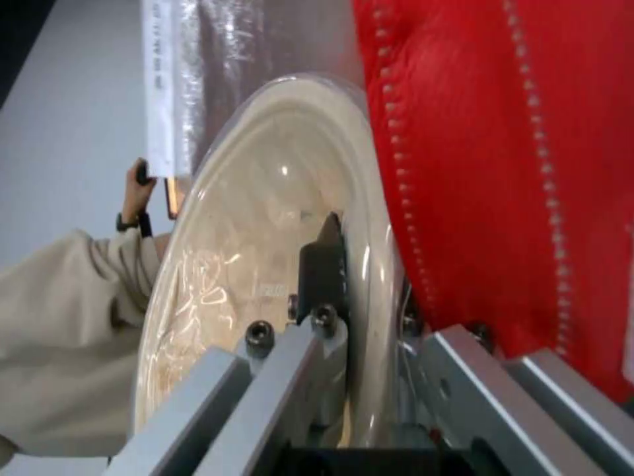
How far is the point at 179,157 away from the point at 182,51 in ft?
0.259

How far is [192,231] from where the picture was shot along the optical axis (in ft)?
0.661

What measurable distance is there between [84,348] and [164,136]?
0.502m

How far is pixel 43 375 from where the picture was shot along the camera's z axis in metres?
0.614

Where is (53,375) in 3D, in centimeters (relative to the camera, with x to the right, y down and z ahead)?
(-51.5, 20.0, 61.9)

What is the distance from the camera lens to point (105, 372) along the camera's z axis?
665 mm

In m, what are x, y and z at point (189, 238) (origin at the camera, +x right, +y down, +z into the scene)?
(-0.080, -0.001, 0.203)

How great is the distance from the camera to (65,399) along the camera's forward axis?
630 millimetres

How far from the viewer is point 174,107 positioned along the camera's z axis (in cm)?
31.7

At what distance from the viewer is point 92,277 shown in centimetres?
60.9

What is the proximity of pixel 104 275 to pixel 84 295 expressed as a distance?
0.047 metres

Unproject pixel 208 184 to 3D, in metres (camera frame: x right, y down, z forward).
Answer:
(-0.066, -0.025, 0.194)

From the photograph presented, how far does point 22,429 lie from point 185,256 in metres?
0.687

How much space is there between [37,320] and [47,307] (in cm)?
2.4

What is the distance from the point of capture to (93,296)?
0.609m

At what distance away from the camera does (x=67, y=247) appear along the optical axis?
63.0 cm

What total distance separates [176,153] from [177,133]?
0.015m

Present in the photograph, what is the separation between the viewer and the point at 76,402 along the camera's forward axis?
64.0cm
